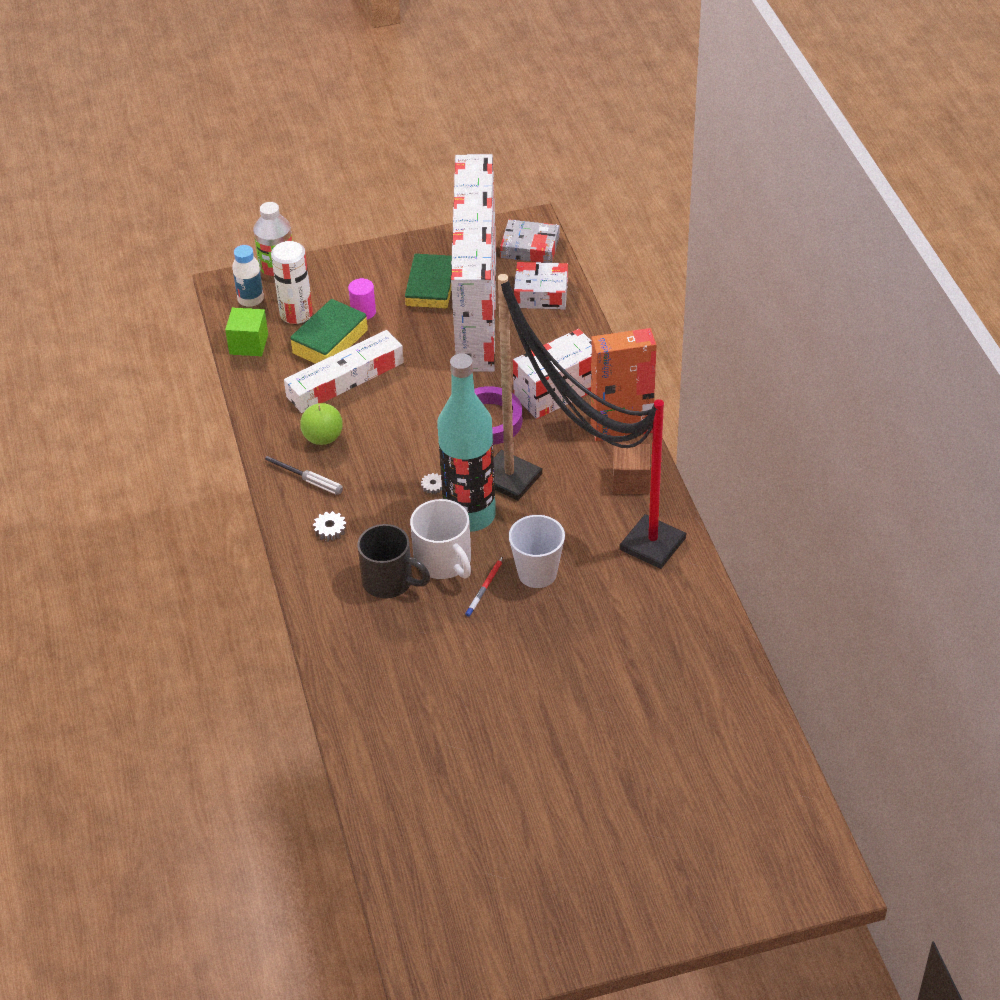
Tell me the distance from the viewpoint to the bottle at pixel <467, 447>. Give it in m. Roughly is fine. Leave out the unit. 2.8
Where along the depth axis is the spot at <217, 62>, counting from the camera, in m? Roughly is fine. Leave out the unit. 5.2
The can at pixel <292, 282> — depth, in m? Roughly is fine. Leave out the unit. 3.1
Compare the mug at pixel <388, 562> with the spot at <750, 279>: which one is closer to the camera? mug at pixel <388, 562>
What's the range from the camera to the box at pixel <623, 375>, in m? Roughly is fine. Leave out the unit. 2.9
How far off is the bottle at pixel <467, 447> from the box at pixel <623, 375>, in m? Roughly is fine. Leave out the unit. 0.3
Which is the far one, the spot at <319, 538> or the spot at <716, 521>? spot at <716, 521>
